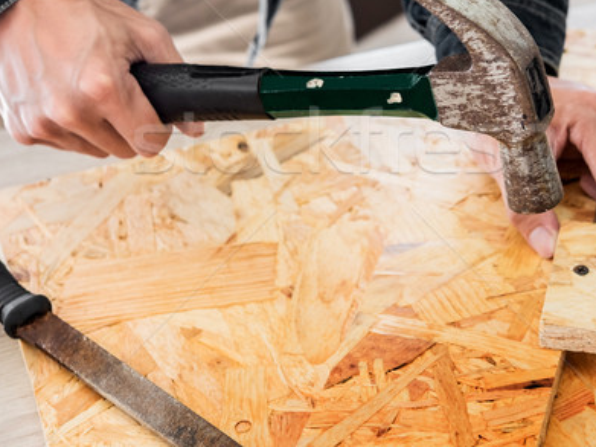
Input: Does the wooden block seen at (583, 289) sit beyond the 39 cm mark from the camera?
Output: yes
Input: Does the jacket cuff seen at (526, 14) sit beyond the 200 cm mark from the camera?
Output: no
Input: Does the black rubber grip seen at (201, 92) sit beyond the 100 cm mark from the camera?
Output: no
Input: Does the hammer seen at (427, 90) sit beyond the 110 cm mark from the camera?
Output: no
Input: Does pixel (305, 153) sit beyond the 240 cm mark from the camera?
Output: no
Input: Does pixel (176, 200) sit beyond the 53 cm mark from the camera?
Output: yes
